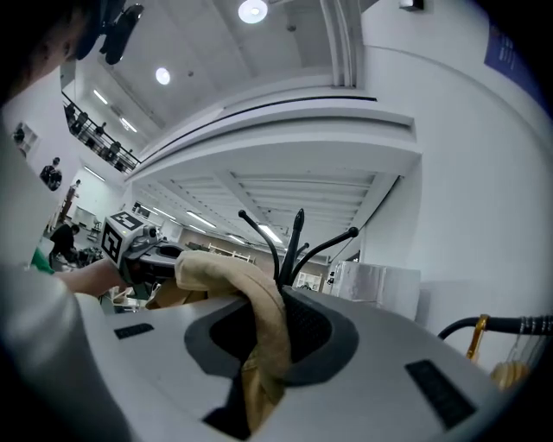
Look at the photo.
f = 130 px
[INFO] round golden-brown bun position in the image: round golden-brown bun not found
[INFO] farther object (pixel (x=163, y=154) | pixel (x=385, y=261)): pixel (x=163, y=154)
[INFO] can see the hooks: 1
